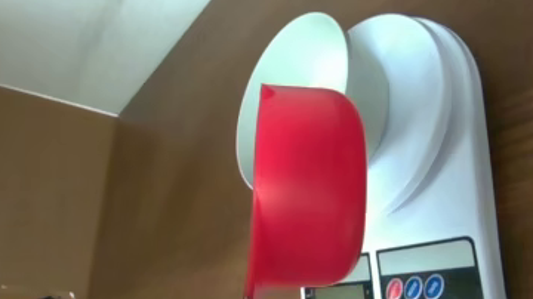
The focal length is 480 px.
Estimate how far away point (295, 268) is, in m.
0.109
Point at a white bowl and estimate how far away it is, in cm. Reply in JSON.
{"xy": [310, 58], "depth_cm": 33.3}
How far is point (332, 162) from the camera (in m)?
0.110
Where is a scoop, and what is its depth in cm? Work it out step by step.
Pixel: (310, 190)
Opposite edges: (253, 192), (364, 199)
Size in pixels = √((364 - 253)² + (199 - 192)²) = 111 px
Real size ≈ 2.5 cm
Depth = focal length × real size / size in pixels = 480 × 2.5 / 111 = 10.8 cm
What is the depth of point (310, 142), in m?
0.112
